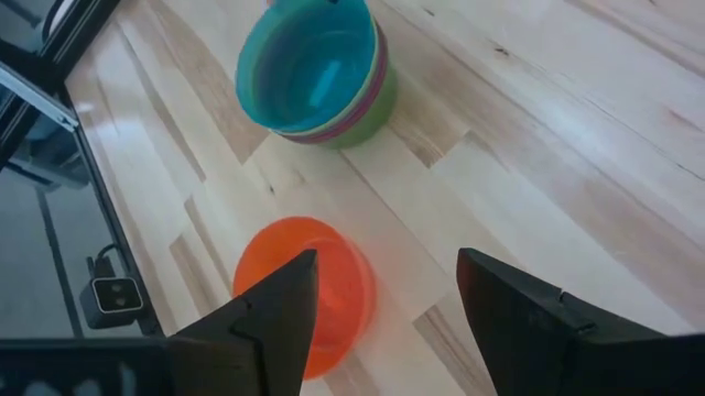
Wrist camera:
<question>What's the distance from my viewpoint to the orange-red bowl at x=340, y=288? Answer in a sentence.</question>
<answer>From the lens, the orange-red bowl at x=340, y=288 is about 29.5 cm away.</answer>
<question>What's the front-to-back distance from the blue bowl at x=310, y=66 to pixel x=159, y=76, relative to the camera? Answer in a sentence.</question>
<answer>Depth-wise, pixel x=159, y=76 exceeds the blue bowl at x=310, y=66 by 13.7 cm.</answer>
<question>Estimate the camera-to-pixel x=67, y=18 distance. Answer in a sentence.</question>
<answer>Seen from the camera, pixel x=67, y=18 lies at a depth of 55.1 cm.</answer>
